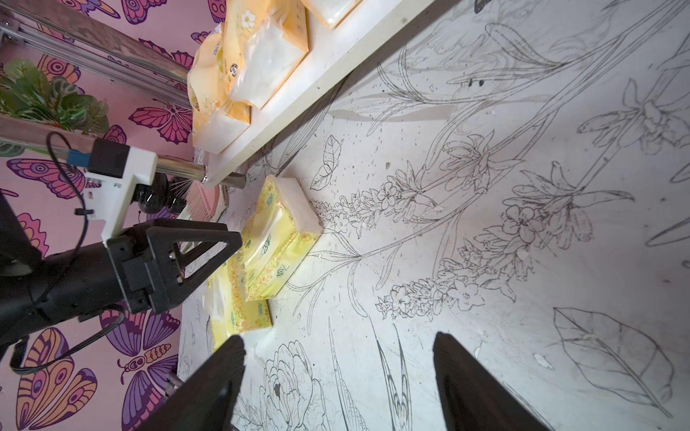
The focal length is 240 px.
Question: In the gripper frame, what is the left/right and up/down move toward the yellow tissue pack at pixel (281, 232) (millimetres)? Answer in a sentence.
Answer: It's 66 mm to the left and 53 mm down in the gripper's frame.

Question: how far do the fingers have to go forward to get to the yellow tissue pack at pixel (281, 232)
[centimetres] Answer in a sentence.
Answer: The axial distance from the jaws to the yellow tissue pack at pixel (281, 232) is 17.0 cm.

